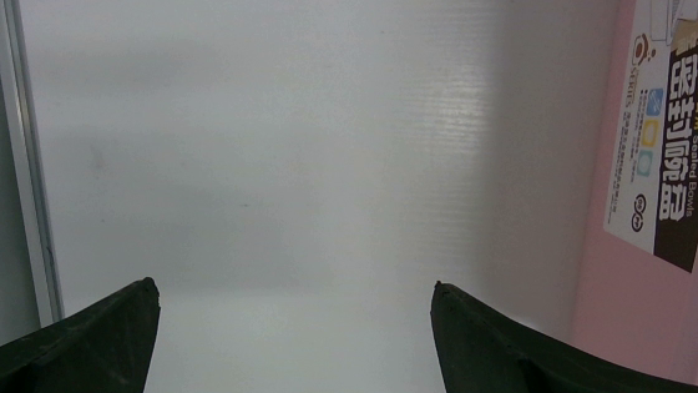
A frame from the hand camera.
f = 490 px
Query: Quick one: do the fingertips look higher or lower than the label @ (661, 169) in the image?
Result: lower
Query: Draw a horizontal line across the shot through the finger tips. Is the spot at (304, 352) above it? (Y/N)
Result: N
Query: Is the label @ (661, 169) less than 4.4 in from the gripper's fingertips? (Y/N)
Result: N
